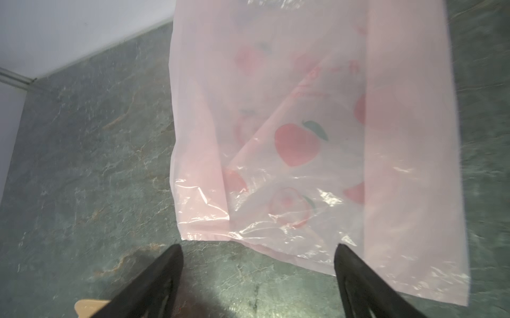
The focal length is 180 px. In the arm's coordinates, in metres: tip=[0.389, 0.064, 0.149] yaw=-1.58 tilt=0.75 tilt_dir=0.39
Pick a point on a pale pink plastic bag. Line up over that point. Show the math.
Pale pink plastic bag: at (303, 124)
Where the gripper would land: (294, 224)
Offset right in the image ≈ 0.017 m
Offset up in the image ≈ 0.119 m
Image right, in the arm's axes = (cos(yaw), sin(yaw)) = (cos(-1.58), sin(-1.58)) = (-0.009, -1.000)
Image up, in the arm's axes = (-sin(yaw), cos(yaw)) = (1.000, -0.009)
Move = offset right × image right + offset up × image up = 0.017 × (-0.009, -1.000) + 0.119 × (1.000, -0.009) = (0.119, -0.018) m
Goal = tip + move = (0.389, 0.064) + (0.119, -0.018) = (0.508, 0.046) m
Distance to move = √(0.119² + (-0.018)²) = 0.120 m
Lined up already (within 0.02 m)? 0.120 ≥ 0.02, so no
